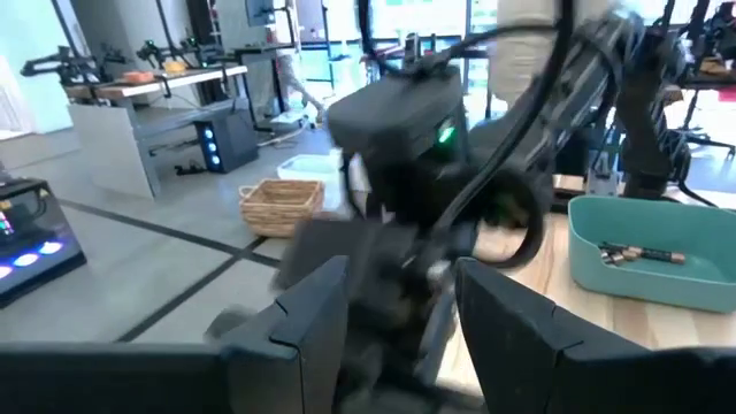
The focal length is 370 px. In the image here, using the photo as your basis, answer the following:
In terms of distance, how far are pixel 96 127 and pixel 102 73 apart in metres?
0.424

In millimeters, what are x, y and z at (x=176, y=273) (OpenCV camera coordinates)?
(-1069, 343, 2026)

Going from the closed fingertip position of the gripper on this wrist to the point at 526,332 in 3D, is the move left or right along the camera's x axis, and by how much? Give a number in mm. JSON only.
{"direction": "right", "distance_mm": 18}

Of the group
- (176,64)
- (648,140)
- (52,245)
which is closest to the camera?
(648,140)

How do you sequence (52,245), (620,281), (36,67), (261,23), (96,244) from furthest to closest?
(261,23) → (36,67) → (96,244) → (52,245) → (620,281)

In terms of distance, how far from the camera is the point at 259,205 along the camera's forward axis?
222.4 cm

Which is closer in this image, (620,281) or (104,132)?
(620,281)

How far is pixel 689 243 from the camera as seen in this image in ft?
1.699

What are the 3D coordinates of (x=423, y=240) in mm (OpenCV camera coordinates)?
(20, 12, 144)

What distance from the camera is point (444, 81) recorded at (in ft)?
0.595

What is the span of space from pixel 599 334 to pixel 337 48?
547.6cm

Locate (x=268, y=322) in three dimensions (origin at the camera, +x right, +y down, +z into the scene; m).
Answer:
(-0.019, 0.020, 0.067)

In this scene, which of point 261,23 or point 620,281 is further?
point 261,23

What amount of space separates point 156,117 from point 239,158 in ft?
2.408

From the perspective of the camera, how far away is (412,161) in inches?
6.77

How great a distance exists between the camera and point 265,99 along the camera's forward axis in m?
4.322

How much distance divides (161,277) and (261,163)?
169.8 cm

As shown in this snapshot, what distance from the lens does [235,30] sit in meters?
3.786

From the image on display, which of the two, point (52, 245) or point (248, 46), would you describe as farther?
point (248, 46)

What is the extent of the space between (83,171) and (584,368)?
14.865ft

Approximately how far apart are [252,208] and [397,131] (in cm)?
220.7

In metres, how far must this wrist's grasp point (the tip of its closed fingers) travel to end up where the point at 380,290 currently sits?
0.035

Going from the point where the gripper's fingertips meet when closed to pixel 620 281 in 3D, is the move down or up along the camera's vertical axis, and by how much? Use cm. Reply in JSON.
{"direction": "down", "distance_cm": 6.8}

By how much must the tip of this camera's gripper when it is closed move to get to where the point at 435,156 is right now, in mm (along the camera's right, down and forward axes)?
(20, -44, 68)

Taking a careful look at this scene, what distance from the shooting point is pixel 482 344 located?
8.6 centimetres

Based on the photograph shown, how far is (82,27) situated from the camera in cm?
399.1

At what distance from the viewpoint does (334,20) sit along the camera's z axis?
4.864m
